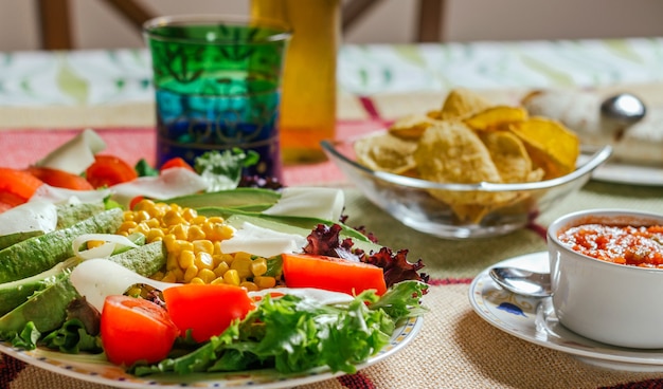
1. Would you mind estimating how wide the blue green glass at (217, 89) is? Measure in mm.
92 mm
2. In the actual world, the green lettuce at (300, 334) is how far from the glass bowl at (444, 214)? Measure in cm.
24.8 cm
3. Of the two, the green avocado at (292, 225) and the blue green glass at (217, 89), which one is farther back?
the blue green glass
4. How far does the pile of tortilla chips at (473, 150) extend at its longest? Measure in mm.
143 mm
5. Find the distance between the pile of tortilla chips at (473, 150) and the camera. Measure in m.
0.848 m
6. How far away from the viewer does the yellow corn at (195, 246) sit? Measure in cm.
70.6 cm
